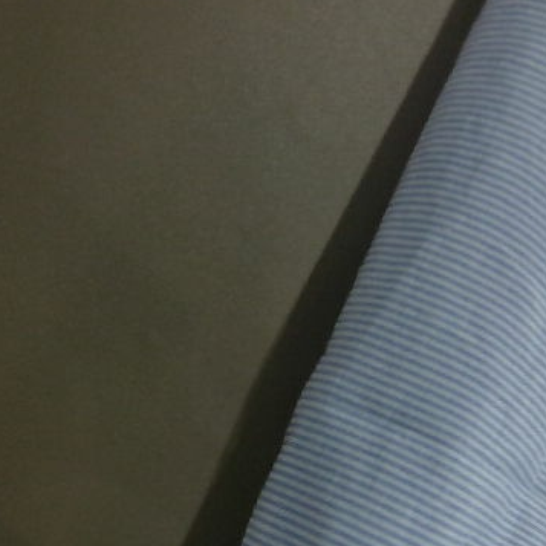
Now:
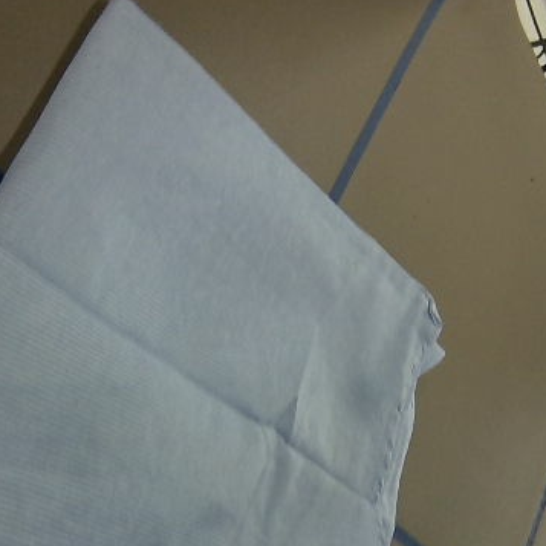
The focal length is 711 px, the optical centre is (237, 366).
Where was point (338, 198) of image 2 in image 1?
out of view
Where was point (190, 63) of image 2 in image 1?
out of view
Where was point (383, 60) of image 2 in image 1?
out of view
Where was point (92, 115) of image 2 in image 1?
out of view
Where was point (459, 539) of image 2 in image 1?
out of view
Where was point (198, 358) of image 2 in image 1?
out of view
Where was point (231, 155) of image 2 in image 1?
out of view
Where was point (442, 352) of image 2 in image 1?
out of view
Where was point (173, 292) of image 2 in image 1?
out of view
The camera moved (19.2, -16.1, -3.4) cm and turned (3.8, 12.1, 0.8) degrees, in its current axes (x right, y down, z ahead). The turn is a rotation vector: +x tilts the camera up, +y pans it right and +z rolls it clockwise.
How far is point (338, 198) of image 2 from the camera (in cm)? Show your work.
Same point in image 1: out of view, so can't triangulate
Estimated depth: about 44.6 cm
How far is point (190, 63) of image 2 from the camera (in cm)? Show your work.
Same point in image 1: out of view, so can't triangulate
Estimated depth: about 36.5 cm
